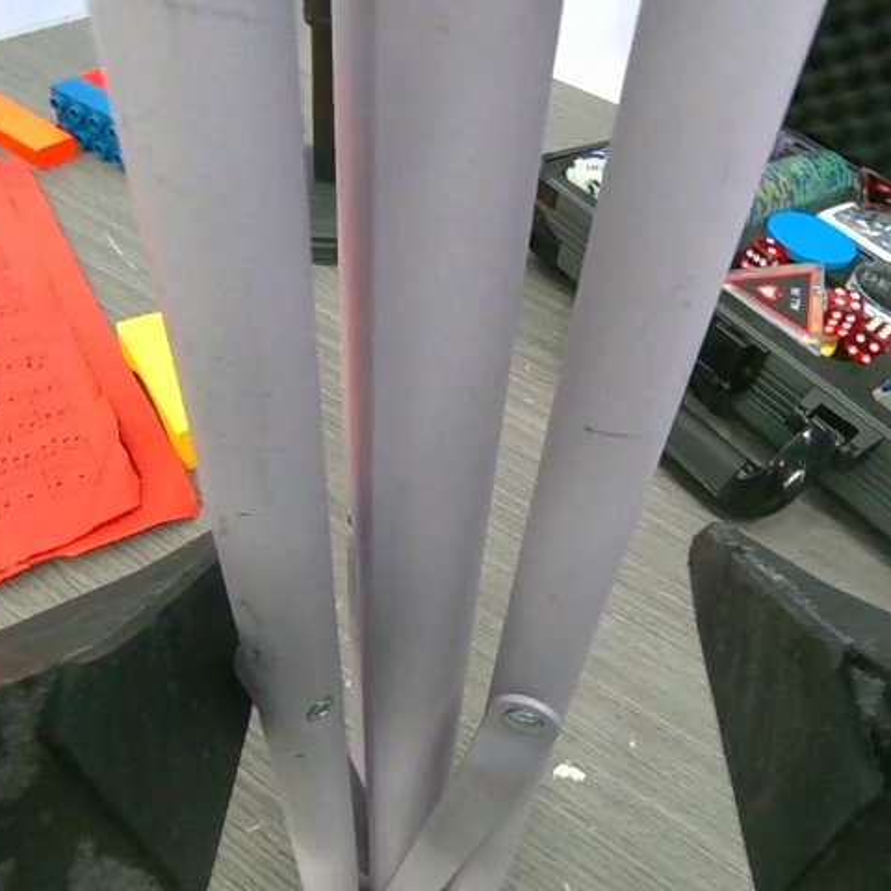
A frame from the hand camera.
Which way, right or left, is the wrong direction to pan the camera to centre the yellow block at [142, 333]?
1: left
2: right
2
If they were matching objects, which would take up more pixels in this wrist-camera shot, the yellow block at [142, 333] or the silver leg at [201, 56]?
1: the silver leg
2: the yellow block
1
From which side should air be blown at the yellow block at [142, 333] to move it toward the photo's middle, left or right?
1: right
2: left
2
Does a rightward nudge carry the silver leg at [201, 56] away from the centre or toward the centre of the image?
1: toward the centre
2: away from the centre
1
